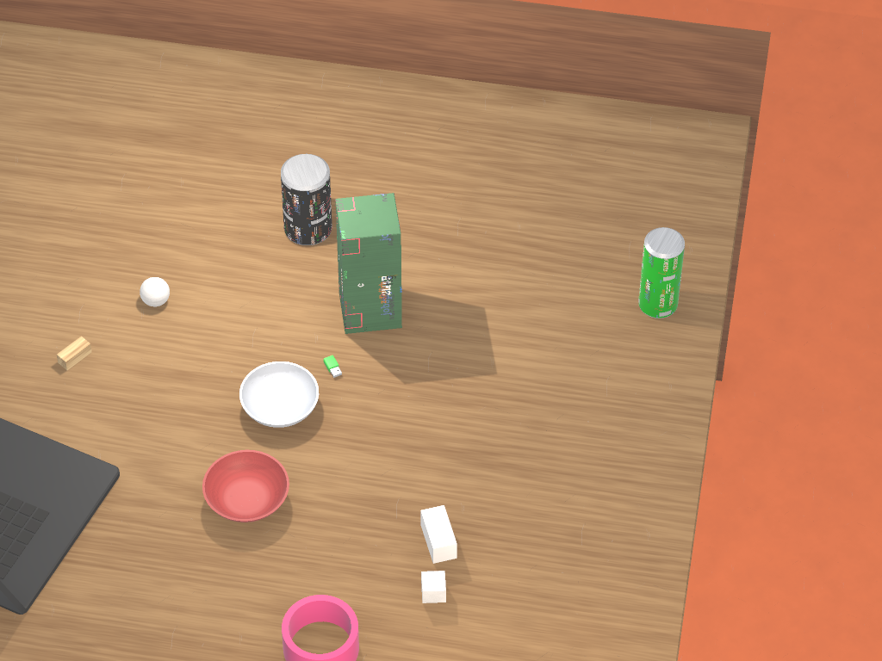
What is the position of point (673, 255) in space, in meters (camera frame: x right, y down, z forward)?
(0.304, -0.098, 3.603)

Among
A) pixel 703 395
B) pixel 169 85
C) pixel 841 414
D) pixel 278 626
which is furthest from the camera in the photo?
pixel 841 414

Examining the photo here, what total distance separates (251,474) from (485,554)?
32.0 cm

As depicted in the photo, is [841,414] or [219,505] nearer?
[219,505]

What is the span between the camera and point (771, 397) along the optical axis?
4.404 m

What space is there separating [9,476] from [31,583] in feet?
0.548

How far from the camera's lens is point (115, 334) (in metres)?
3.685

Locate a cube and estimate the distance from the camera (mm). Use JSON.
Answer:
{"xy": [433, 586], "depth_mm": 3408}

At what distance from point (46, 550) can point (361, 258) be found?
1.798 ft

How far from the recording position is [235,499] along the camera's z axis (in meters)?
3.517

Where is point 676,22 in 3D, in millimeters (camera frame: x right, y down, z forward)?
(327, -427, 3835)

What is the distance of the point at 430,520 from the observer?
3.463 metres

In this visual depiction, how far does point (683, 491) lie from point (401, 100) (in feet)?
2.525

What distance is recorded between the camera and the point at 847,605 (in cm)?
416.4

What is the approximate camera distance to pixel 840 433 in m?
4.361

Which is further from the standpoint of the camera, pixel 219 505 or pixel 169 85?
pixel 169 85

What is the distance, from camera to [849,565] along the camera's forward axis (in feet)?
13.807

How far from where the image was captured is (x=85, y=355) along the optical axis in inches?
144.05
